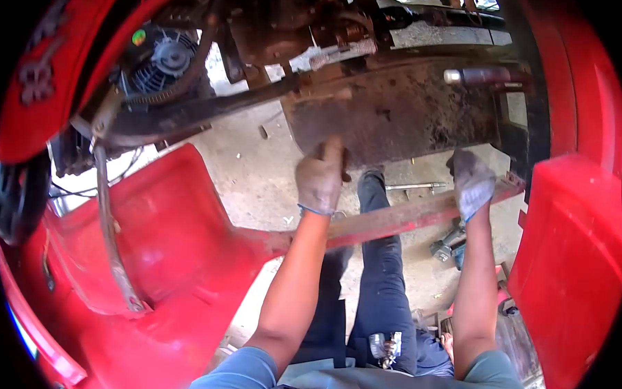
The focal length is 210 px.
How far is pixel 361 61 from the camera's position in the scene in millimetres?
453

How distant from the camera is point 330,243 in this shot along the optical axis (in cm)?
48.1

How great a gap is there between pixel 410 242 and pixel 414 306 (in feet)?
2.24

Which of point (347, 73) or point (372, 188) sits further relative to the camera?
point (372, 188)

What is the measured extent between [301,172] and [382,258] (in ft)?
1.18

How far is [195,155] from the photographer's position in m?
0.49

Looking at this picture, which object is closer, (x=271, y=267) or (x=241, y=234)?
(x=271, y=267)

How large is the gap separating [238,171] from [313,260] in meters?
0.80

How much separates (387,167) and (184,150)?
2.609 ft

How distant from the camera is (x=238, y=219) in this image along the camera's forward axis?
1142 mm

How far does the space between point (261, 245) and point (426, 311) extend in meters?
1.47

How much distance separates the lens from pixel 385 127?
20.96 inches

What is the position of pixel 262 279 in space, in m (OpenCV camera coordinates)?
(-0.102, 0.177, 0.410)

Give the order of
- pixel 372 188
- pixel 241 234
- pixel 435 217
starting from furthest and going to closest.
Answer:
pixel 372 188, pixel 241 234, pixel 435 217

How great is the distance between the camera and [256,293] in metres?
0.38

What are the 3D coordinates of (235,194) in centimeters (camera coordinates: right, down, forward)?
(-40.5, 0.2, 109.0)

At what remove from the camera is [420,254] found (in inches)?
41.10

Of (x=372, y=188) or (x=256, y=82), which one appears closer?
(x=256, y=82)

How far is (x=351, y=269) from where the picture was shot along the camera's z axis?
1.20 metres

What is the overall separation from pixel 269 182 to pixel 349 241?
25.48 inches

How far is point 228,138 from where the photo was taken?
0.94 m

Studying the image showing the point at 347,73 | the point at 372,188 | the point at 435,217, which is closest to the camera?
the point at 435,217

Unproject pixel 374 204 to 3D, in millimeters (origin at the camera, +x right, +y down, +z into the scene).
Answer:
(231, 36, 753)
